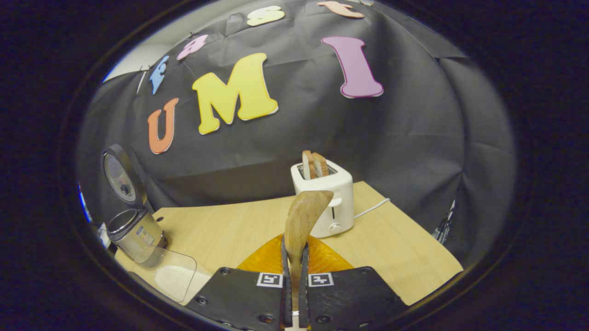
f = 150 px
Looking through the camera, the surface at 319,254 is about 0.100 m away.
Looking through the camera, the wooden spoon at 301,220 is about 0.107 m away.
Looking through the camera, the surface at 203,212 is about 0.571 m away.
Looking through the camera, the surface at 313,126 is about 0.456 m away.
